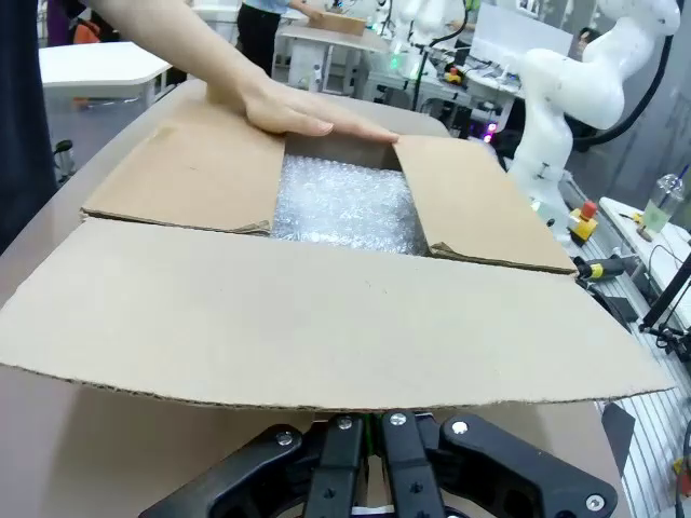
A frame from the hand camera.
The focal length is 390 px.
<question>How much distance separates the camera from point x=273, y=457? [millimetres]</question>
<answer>90</answer>
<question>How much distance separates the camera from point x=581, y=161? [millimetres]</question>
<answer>3121</answer>
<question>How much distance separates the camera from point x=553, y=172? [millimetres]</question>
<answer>708</answer>
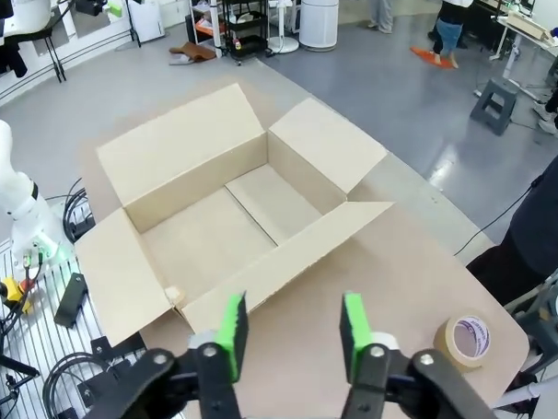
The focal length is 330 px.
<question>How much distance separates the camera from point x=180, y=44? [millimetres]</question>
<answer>3180</answer>
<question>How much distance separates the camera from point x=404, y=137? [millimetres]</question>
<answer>2224</answer>
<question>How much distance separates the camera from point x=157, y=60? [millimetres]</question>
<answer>2958</answer>
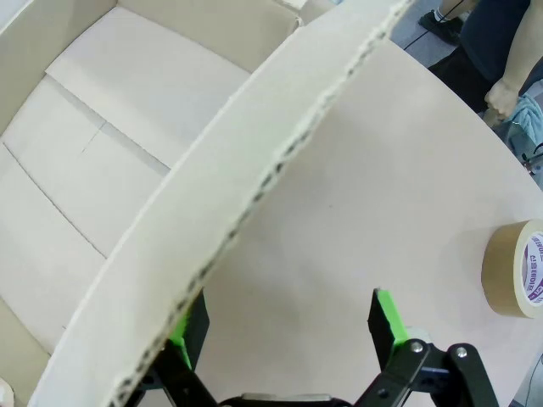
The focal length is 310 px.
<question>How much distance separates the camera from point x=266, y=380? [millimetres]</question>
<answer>235</answer>
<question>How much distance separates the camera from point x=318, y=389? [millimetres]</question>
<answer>238</answer>
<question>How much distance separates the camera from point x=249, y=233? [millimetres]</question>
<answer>255</answer>
